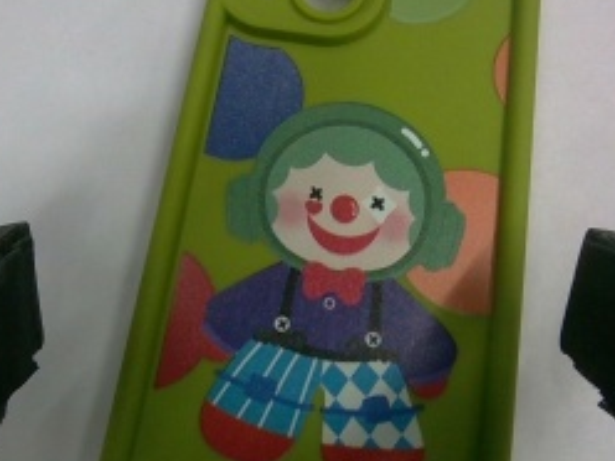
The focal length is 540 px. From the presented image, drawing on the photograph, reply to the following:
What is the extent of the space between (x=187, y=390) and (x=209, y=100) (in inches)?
2.44

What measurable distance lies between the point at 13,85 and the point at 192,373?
0.086m

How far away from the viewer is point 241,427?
0.336 ft

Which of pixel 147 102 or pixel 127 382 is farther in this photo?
pixel 147 102

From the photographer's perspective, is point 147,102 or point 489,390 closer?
point 489,390

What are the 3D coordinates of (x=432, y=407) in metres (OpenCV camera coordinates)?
(0.023, 0.034, 0.105)

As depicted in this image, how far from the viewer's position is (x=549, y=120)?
0.434 ft

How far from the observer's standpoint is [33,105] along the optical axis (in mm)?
127

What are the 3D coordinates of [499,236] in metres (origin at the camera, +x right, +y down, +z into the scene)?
(0.039, 0.001, 0.114)

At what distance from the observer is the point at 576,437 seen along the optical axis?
0.380 feet

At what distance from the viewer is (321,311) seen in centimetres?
10.8

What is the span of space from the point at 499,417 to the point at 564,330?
0.066ft

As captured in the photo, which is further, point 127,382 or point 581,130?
point 581,130

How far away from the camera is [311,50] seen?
0.122 m

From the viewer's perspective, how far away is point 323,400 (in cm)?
10.4

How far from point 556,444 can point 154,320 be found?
86 millimetres

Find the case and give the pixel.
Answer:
(345, 226)

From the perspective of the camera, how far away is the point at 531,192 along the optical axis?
0.419ft
